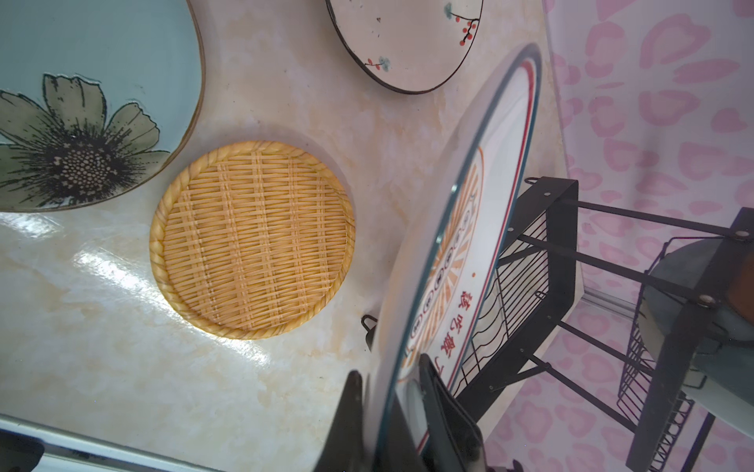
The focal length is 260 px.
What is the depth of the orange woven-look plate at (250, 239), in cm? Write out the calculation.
Actual span ≈ 17.4 cm
Edges: (252, 140), (252, 339)
Span in the image = 339 - 140 = 199 px
Distance = focal length × actual span / span in the image = 260 × 17.4 / 199 = 22.7 cm
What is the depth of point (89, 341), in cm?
21.4
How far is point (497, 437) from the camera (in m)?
0.721
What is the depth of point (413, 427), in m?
0.152
